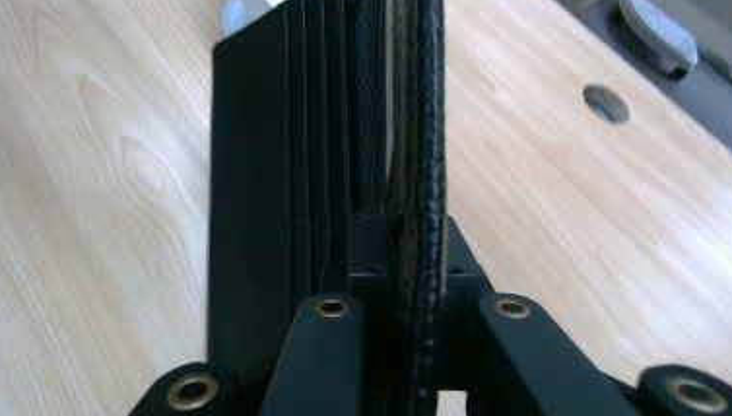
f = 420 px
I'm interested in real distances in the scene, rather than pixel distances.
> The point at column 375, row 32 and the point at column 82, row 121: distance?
Around 204 mm.
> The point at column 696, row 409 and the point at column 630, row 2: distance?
Around 1926 mm.
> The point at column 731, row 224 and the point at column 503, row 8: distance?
Around 289 mm.
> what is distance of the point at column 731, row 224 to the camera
Around 356 mm.
